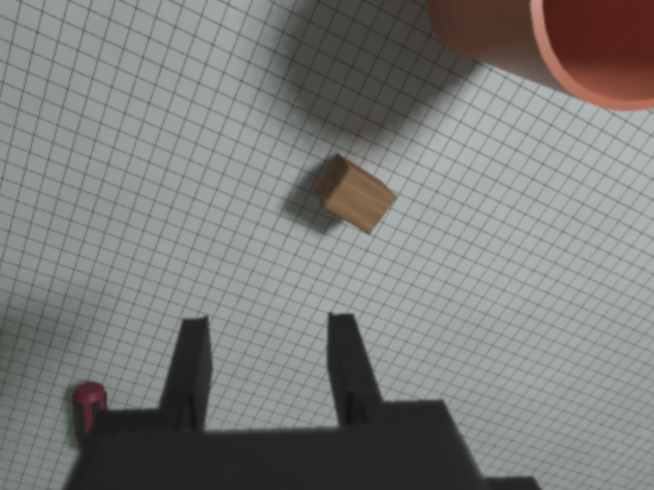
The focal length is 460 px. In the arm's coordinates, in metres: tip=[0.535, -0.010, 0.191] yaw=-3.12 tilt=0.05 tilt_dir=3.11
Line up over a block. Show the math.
Block: pixel (354, 194)
Going straight down, the gripper lands at: (250, 184)
Error right in the picture ≈ 0.049 m
Error up in the picture ≈ 0.002 m
Picture right, in the arm's axes = (cos(yaw), sin(yaw)) = (cos(-3.12), sin(-3.12)) = (-1.000, -0.022)
Picture up, in the arm's axes = (-sin(yaw), cos(yaw)) = (0.022, -1.000)
Move = error right · picture right + error up · picture up = 0.049 · (-1.000, -0.022) + 0.002 · (0.022, -1.000) = (-0.049, -0.003) m
New position = tip + move = (0.535, -0.010) + (-0.049, -0.003) = (0.486, -0.013) m
Length of the move = √((-0.049)² + (-0.003)²) = 0.049 m
Lined up before moving (within 0.02 m)? 0.049 ≥ 0.02, so no
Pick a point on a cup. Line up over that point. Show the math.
Cup: pixel (594, 3)
Going straight down, the gripper lands at: (250, 184)
Error right in the picture ≈ 0.143 m
Error up in the picture ≈ 0.081 m
Picture right, in the arm's axes = (cos(yaw), sin(yaw)) = (cos(-3.12), sin(-3.12)) = (-1.000, -0.022)
Picture up, in the arm's axes = (-sin(yaw), cos(yaw)) = (0.022, -1.000)
Move = error right · picture right + error up · picture up = 0.143 · (-1.000, -0.022) + 0.081 · (0.022, -1.000) = (-0.141, -0.084) m
New position = tip + move = (0.535, -0.010) + (-0.141, -0.084) = (0.394, -0.094) m
Length of the move = √((-0.141)² + (-0.084)²) = 0.164 m
Lined up before moving (within 0.02 m)? 0.164 ≥ 0.02, so no
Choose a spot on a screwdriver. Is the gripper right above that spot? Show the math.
Screwdriver: pixel (86, 407)
Going straight down, the gripper lands at: (250, 184)
Error right in the picture ≈ -0.105 m
Error up in the picture ≈ -0.129 m
Picture right, in the arm's axes = (cos(yaw), sin(yaw)) = (cos(-3.12), sin(-3.12)) = (-1.000, -0.022)
Picture up, in the arm's axes = (-sin(yaw), cos(yaw)) = (0.022, -1.000)
Move = error right · picture right + error up · picture up = -0.105 · (-1.000, -0.022) + (-0.129) · (0.022, -1.000) = (0.102, 0.131) m
New position = tip + move = (0.535, -0.010) + (0.102, 0.131) = (0.637, 0.121) m
Length of the move = √(0.102² + 0.131²) = 0.166 m
Lined up (within 0.02 m)? 0.166 ≥ 0.02, so no
